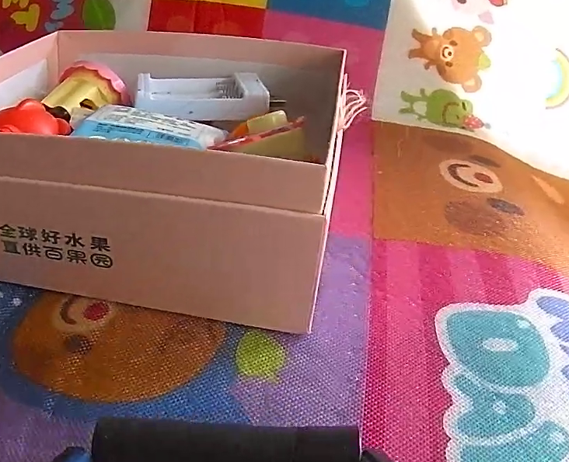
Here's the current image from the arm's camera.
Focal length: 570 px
I need to know: is the open pink cardboard box near [92, 240] nearer the camera than the play mat near [488, 201] is?
Options: Yes | No
Yes
Order the white battery charger near [208, 96] and the short cylinder near [228, 453] by distance to the camera: which is closest?
Options: the white battery charger | the short cylinder
the short cylinder
Distance of the spot at [361, 181] from the lens?
Options: 34.2 centimeters | 55.7 centimeters
34.2 centimeters
Is the camera more than 32 centimeters away from the spot at [306, 185]?
Options: No | Yes
No
Along the viewing direction, how far away is the spot at [434, 188]?
Options: 34.3 centimeters | 50.9 centimeters
34.3 centimeters
